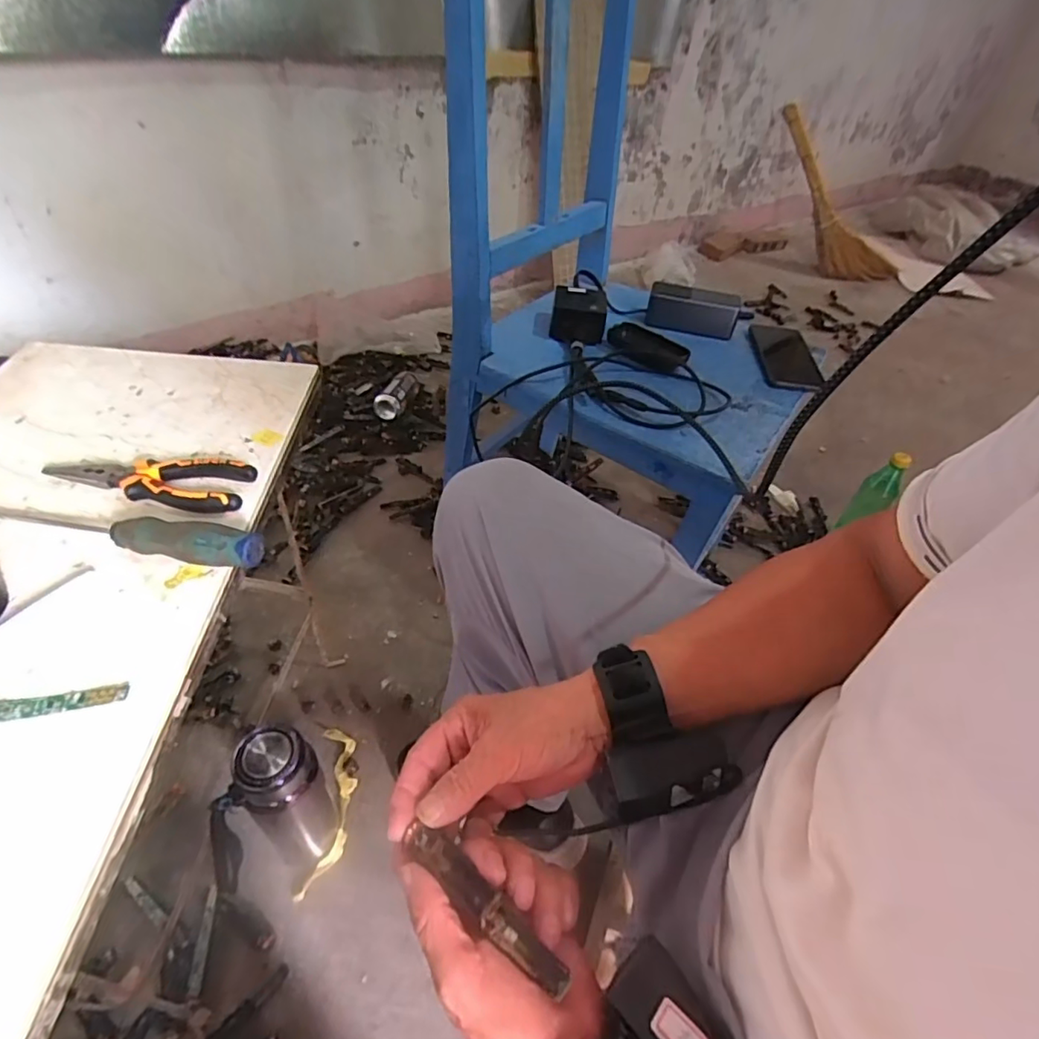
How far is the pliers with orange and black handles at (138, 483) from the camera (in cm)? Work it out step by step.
Edge pixels: (42, 472), (257, 472)
True span ≈ 17.3 cm
Span in the image = 257 − 42 = 215 px
Focal length ≈ 560 px
Depth = focal length × true span / span in the image = 560 × 17.3 / 215 = 45.1 cm
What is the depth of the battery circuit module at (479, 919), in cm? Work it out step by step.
Edge pixels: (408, 829), (564, 995)
True span ≈ 11.7 cm
Span in the image = √((564 − 408)² + (995 − 829)²) = 228 px
Depth = focal length × true span / span in the image = 560 × 11.7 / 228 = 28.7 cm
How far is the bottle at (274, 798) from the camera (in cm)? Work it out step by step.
Edge pixels: (237, 745), (332, 843)
True span ≈ 15.0 cm
Span in the image = √((332 − 237)² + (843 − 745)²) = 136 px
Depth = focal length × true span / span in the image = 560 × 15.0 / 136 = 61.8 cm
